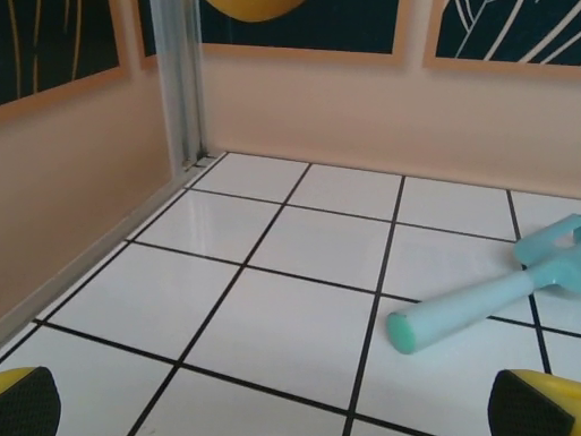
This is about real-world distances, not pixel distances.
Input: Based on this photo, what's the distance between point (420, 5) and point (282, 298)?
Output: Approximately 31.7 centimetres.
Input: Based on this photo, what's the distance between point (560, 83) and point (138, 372)?
Output: Approximately 43.8 centimetres.
Input: Based on this photo, what's the distance between point (361, 139) and point (182, 344)?
Output: Approximately 33.0 centimetres.
Input: Is point (138, 372) nearer than 40 centimetres to the camera or not? True or false?
Output: True.
Input: Looking at this photo, would you say point (182, 344) is nearer to the camera than point (420, 5)? True or false?
Output: True.
